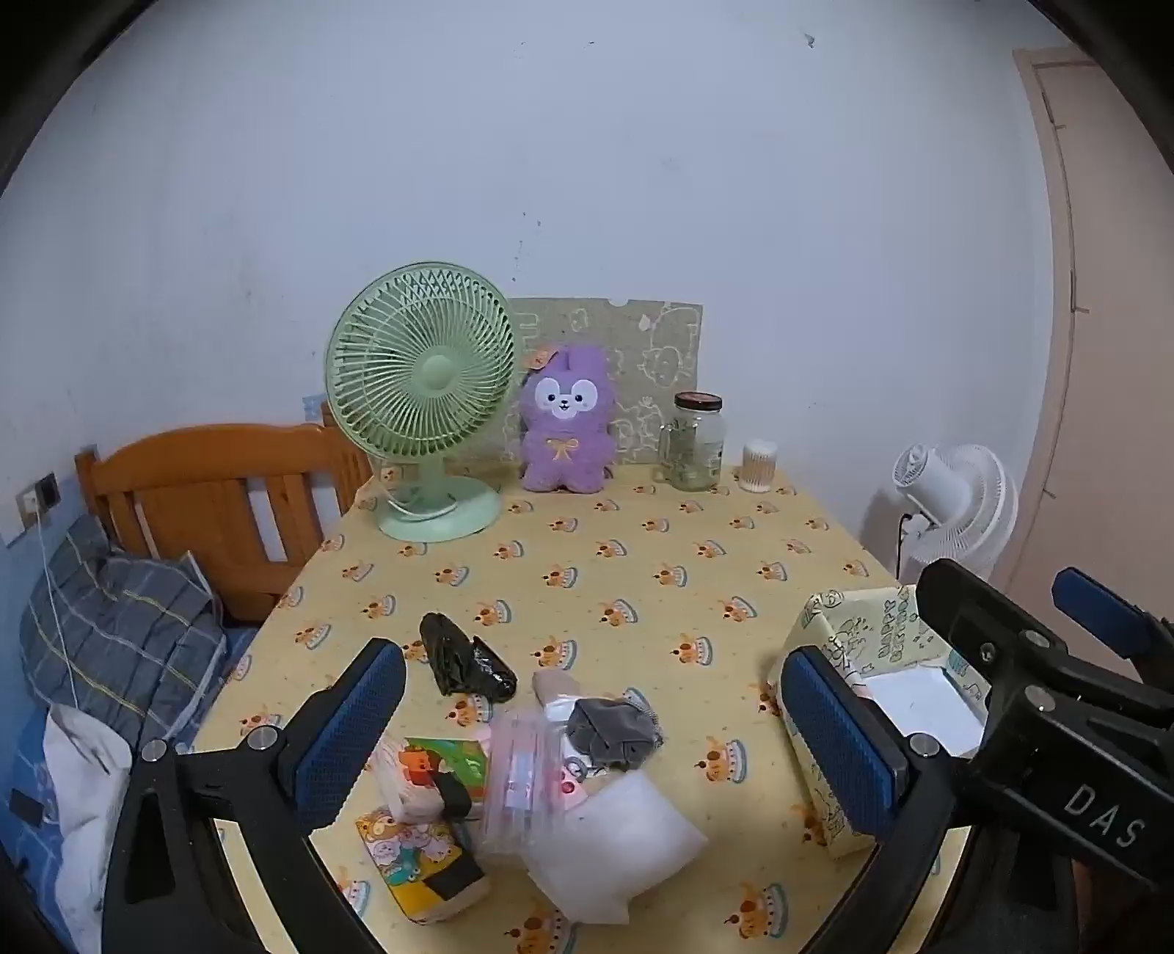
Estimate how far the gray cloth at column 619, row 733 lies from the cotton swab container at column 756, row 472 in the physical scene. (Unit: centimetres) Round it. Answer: Around 54 cm.
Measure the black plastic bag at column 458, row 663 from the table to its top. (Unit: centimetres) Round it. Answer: Around 4 cm.
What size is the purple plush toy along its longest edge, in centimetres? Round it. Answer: Around 23 cm.
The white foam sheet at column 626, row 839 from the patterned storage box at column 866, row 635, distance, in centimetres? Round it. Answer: Around 22 cm.
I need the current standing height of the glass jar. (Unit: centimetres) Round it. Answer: Around 15 cm.
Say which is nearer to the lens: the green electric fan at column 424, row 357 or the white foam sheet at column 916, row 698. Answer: The white foam sheet.
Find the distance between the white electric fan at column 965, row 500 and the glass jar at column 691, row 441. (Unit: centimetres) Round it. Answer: Around 56 cm.
